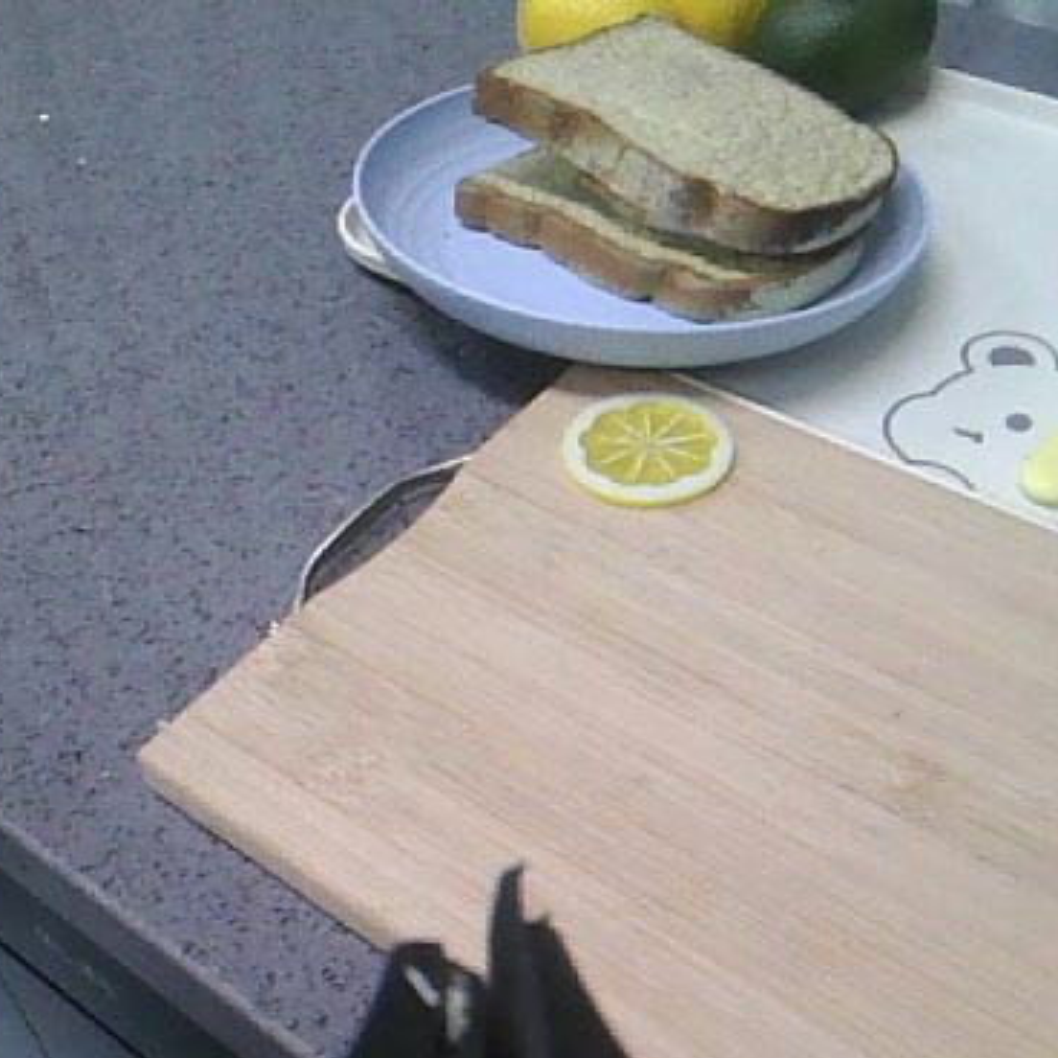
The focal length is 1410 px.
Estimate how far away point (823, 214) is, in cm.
50.8
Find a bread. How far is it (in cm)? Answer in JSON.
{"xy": [530, 199], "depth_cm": 55.8}
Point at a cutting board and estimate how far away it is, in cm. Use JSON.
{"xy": [944, 840], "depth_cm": 37.8}
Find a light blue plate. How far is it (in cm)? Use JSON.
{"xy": [504, 288], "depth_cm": 55.4}
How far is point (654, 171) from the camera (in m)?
0.51
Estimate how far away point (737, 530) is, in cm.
46.1
